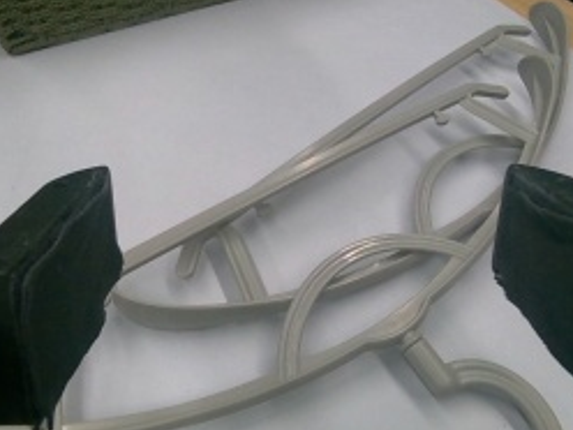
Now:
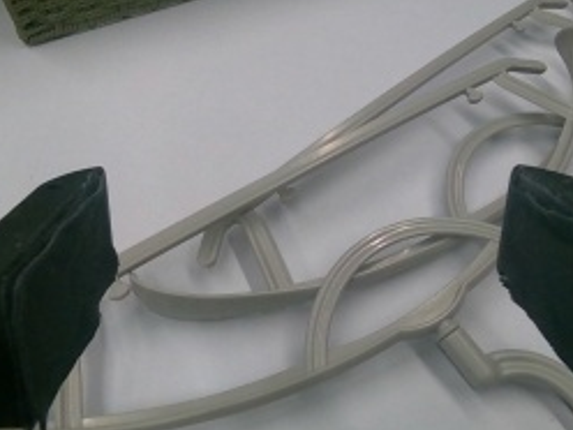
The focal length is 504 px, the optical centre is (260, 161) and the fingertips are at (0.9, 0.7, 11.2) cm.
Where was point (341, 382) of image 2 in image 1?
[311, 389]
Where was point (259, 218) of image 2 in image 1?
[236, 232]
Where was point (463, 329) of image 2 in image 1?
[425, 340]
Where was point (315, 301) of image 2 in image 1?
[288, 312]
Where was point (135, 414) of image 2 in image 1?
[112, 421]
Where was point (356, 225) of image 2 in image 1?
[329, 239]
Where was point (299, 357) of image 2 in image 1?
[271, 365]
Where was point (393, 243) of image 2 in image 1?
[363, 258]
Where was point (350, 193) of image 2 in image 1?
[323, 208]
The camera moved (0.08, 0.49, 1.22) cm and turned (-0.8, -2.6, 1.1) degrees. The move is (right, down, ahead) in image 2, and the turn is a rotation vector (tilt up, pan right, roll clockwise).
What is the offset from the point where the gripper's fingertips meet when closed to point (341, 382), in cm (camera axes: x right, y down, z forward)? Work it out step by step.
In image 1: (311, 389)
Lens distortion: small
Without the rotation = (311, 389) rotated by (0.8, 2.6, -1.1) degrees = (338, 381)
Parallax in x = 338 − 341 = -3 px, too small to triangulate
Depth ≈ 22.0 cm
Right of the camera = (x − centre x) × depth ÷ focal length = (341 − 260) × 22.0 ÷ 504 = 3.5 cm
Down from the camera = (y − centre y) × depth ÷ focal length = (382 − 161) × 22.0 ÷ 504 = 9.6 cm
From the fingertips = (right, down, depth) − fingertips = (3.5, 9.6, 22.0) − (0.9, 0.7, 11.2) = (2.6, 8.9, 10.8) cm
Between the fingers? no
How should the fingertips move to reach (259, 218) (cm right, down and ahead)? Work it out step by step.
In image 1: (236, 232)
Lens distortion: small
Without the rotation = (236, 232) rotated by (0.8, 2.6, -1.1) degrees = (260, 225)
Parallax in y = 225 − 218 = 7 px, too small to triangulate
Depth ≈ 26.8 cm
Right of the camera = (x − centre x) × depth ÷ focal length = (259 − 260) × 26.8 ÷ 504 = -0.1 cm
Down from the camera = (y − centre y) × depth ÷ focal length = (218 − 161) × 26.8 ÷ 504 = 3.0 cm
From the fingertips = (right, down, depth) − fingertips = (-0.1, 3.0, 26.8) − (0.9, 0.7, 11.2) = (-1.0, 2.3, 15.6) cm
Between the fingers? no
